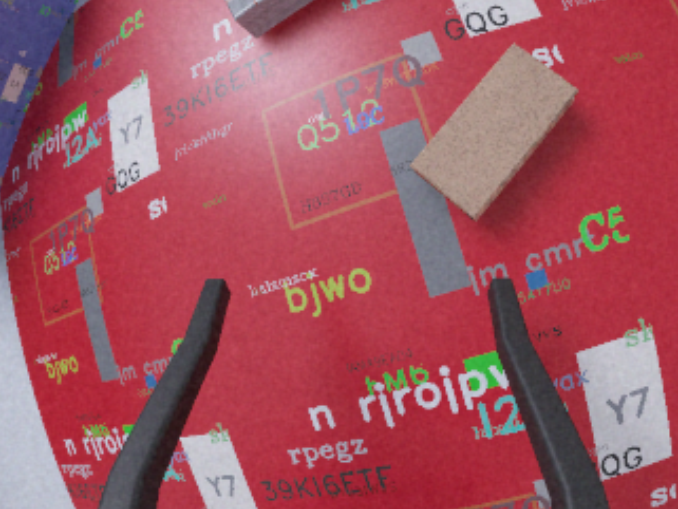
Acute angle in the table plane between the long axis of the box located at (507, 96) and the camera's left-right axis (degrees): 49
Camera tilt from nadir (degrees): 19
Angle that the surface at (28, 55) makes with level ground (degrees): 90
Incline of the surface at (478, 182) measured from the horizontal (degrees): 0
